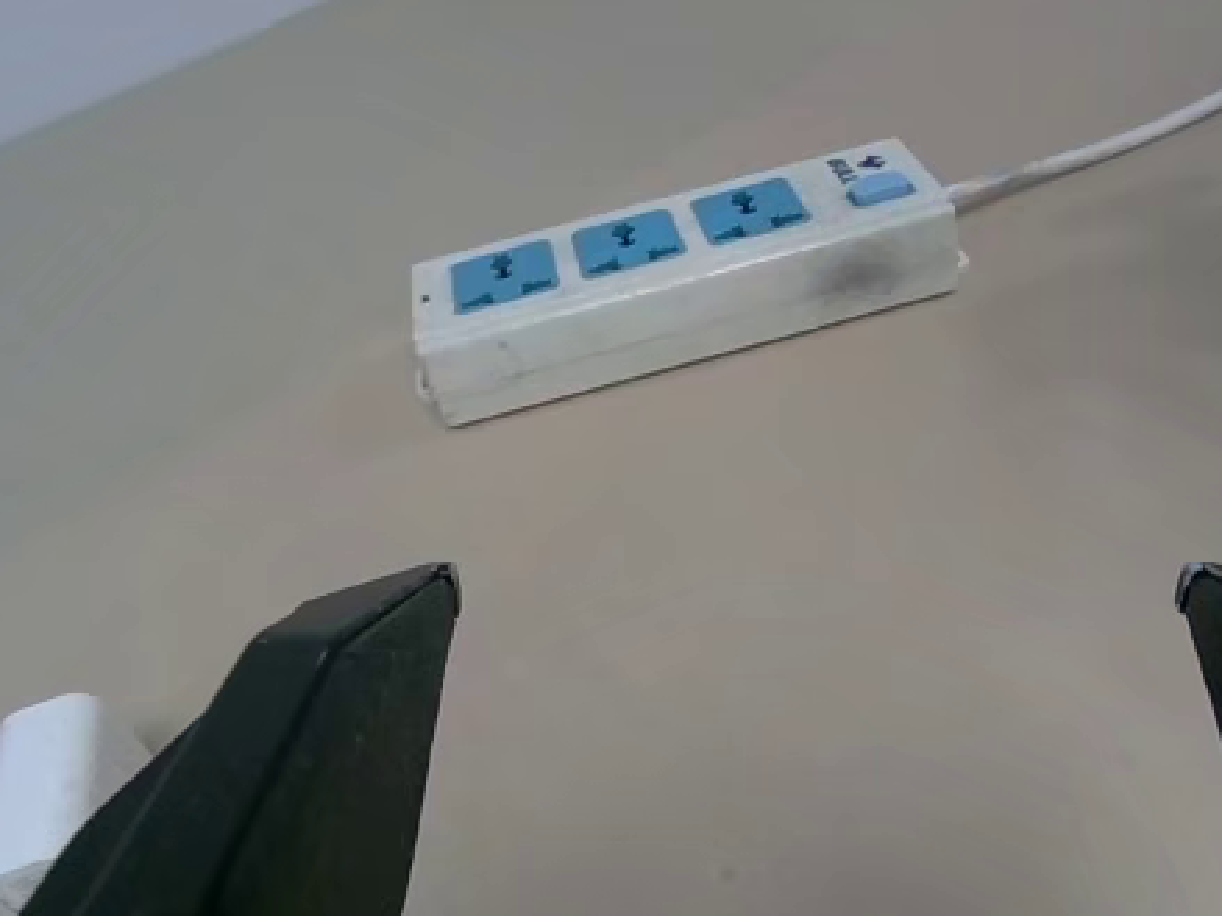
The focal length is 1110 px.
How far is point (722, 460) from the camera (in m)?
0.297
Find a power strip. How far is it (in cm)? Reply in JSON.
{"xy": [647, 288], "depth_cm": 31.6}
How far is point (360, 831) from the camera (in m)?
0.076
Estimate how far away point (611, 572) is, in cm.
27.4
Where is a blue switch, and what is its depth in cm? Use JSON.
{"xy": [889, 185], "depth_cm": 33.0}
